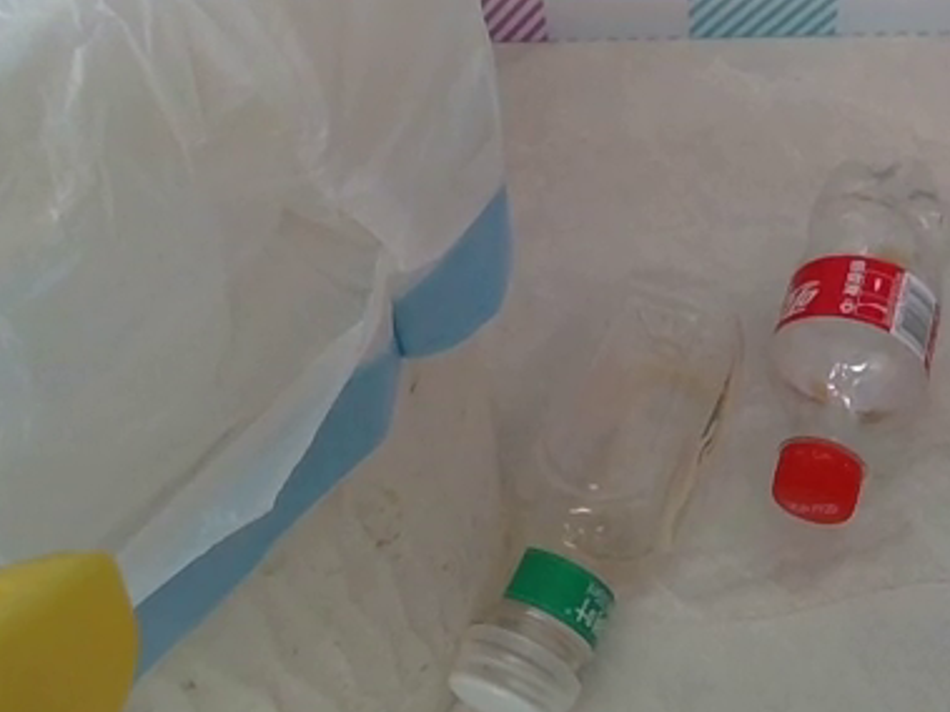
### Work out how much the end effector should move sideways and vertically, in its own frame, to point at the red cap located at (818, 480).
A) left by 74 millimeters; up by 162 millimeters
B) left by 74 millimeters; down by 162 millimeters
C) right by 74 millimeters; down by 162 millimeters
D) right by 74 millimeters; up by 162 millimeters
C)

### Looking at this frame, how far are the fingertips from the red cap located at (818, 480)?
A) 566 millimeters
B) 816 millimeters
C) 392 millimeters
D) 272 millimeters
D)

